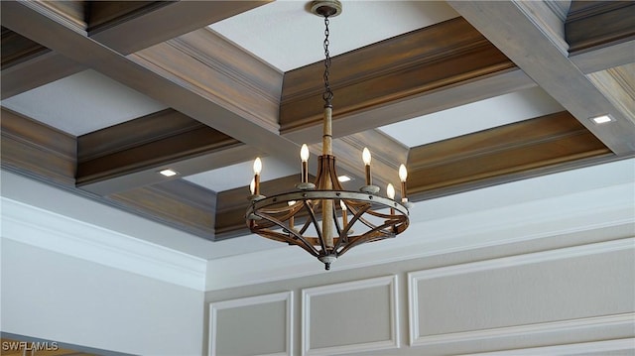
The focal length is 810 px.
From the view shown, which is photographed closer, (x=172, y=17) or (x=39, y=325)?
(x=172, y=17)

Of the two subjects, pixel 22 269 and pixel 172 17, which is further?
pixel 22 269

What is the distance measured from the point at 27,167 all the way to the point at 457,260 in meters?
2.34

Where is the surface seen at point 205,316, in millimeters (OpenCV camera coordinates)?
(-756, 941, 5457)

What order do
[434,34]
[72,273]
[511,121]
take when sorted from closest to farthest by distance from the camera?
[434,34], [511,121], [72,273]

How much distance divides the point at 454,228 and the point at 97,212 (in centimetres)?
201

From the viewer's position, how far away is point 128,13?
2.58 m

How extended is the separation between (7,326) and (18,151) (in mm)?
1042

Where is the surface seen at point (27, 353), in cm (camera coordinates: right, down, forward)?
(-241, 146, 668)

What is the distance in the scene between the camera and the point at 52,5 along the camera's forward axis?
2.54 metres

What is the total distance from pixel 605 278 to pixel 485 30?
6.46 feet

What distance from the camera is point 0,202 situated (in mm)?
4258

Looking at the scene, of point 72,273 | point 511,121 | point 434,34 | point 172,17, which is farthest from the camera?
point 72,273

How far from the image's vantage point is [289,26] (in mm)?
3025

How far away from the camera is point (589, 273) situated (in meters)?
4.08

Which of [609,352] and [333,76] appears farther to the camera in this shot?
[609,352]

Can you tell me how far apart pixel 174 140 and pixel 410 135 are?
1.15 meters

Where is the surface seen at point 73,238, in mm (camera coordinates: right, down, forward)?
(-1410, 350, 4660)

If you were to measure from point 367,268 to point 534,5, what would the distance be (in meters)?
2.58

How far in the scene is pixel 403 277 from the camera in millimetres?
4688

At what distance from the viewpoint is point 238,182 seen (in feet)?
15.2

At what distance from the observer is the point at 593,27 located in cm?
271

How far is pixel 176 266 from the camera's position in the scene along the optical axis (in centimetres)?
531
